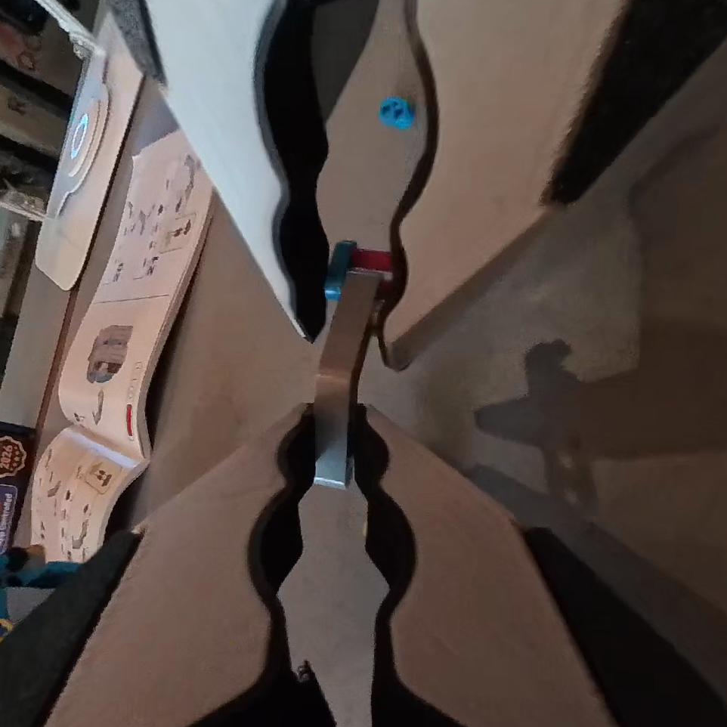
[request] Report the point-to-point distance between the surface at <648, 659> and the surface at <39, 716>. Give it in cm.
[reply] 7
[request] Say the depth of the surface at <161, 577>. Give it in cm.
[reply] 8
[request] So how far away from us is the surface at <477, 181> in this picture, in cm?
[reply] 10
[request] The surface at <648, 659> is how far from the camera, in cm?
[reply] 7
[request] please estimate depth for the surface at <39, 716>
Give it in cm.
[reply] 6
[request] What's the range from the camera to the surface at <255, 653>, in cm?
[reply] 7
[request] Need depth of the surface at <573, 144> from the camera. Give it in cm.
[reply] 9
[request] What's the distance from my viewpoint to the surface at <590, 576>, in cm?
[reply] 8
